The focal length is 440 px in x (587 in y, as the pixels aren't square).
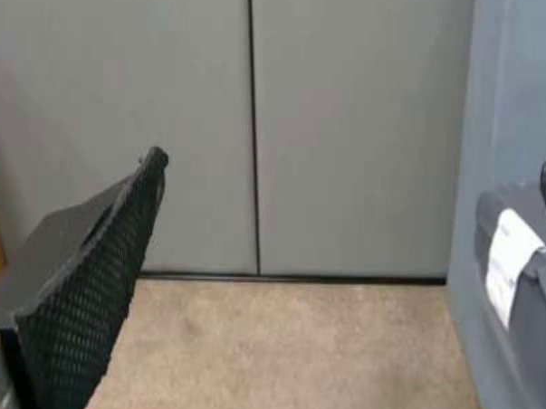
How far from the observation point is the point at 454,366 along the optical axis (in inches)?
28.69

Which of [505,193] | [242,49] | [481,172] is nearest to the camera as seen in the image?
[505,193]

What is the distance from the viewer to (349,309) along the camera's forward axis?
85.9 cm

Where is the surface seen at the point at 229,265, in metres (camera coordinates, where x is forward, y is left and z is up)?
(0.944, 0.088, -0.097)

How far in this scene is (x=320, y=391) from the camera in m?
0.714

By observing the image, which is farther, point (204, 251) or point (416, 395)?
point (204, 251)

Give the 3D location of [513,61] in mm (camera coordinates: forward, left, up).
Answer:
(586, -339, 150)

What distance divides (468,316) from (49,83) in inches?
32.06

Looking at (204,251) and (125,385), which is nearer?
(125,385)

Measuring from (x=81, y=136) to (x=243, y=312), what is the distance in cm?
40.2

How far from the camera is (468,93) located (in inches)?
28.21

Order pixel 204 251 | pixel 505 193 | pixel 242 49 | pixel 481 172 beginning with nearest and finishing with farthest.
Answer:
pixel 505 193 → pixel 481 172 → pixel 242 49 → pixel 204 251

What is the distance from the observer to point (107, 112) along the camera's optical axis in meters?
0.868

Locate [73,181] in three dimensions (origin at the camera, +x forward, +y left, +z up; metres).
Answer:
(0.924, 0.392, 0.034)

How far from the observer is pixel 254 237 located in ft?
3.001

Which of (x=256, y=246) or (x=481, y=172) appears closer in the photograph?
(x=481, y=172)

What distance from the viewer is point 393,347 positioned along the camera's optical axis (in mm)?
772

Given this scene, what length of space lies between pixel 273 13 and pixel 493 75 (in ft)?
1.229

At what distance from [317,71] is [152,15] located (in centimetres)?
29.9

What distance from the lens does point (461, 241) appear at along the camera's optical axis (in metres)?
0.760

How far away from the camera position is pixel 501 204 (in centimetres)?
50.5

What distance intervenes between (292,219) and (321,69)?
234 millimetres

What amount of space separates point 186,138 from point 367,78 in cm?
35.0
